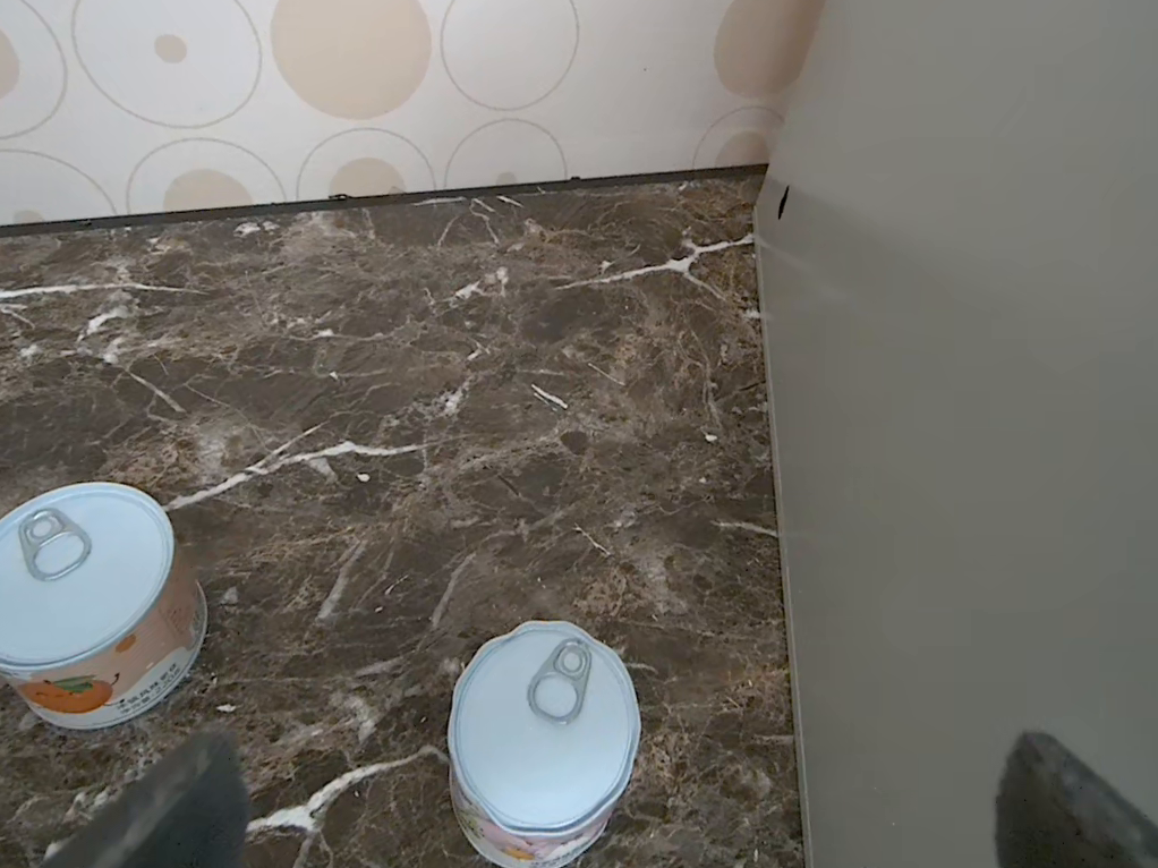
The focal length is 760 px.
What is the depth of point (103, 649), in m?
0.29
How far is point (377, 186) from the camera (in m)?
0.60
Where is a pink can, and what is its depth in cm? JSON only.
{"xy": [542, 743], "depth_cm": 29.1}
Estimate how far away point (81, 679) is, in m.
0.29
